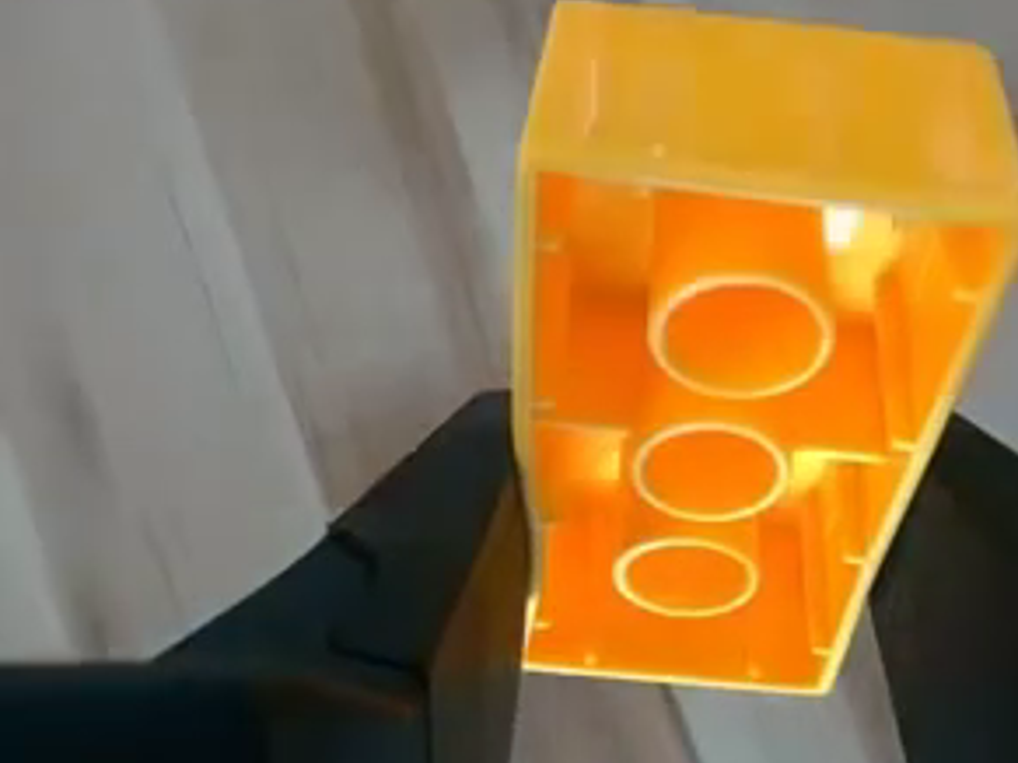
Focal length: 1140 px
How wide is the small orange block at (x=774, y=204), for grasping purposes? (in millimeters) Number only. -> 30
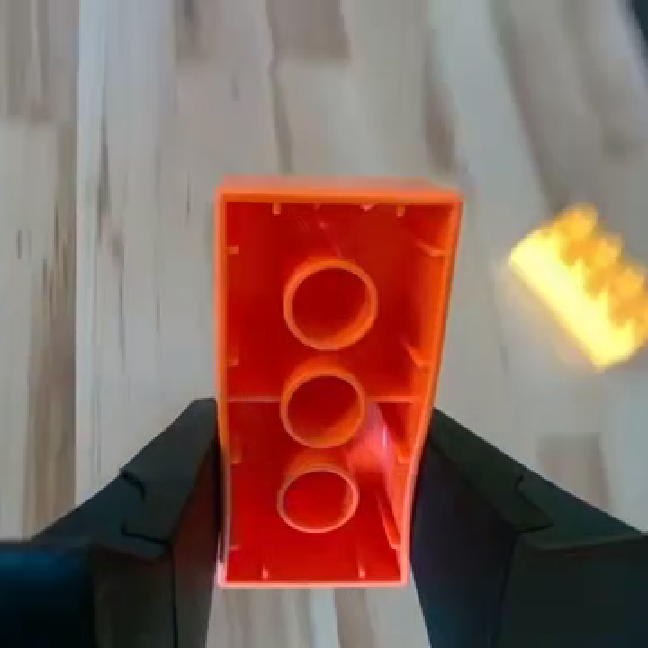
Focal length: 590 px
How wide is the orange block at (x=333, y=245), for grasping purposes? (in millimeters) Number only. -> 31
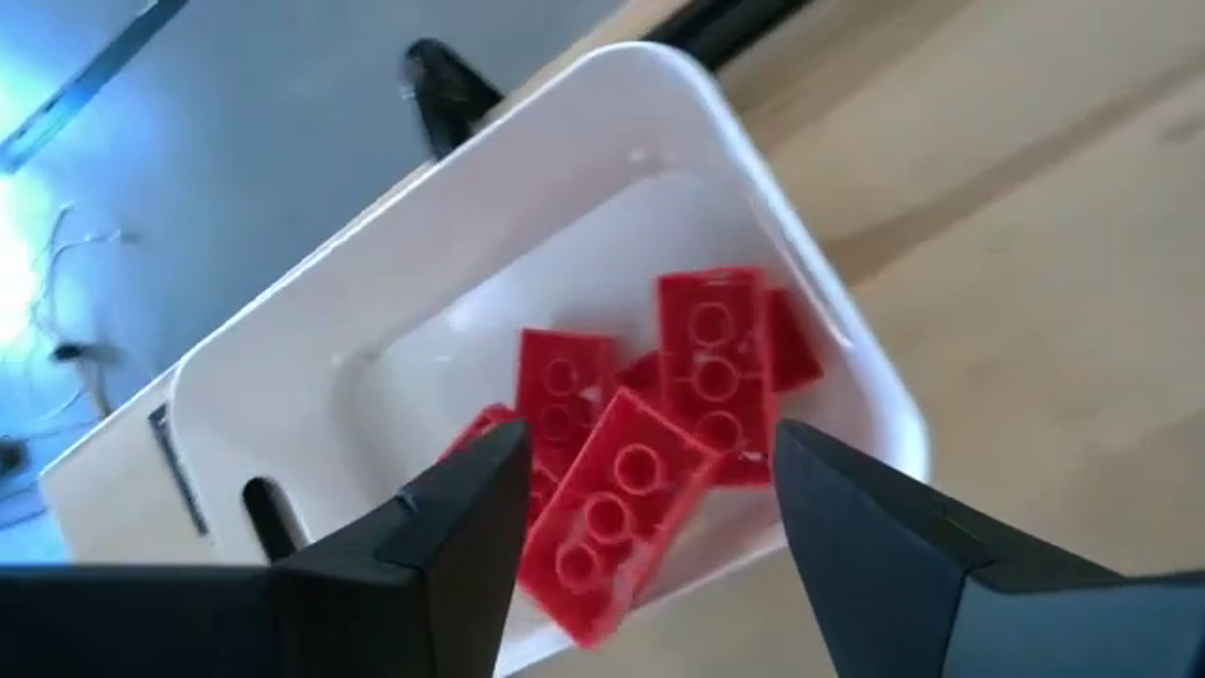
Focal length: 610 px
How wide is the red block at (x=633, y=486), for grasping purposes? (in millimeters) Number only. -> 33
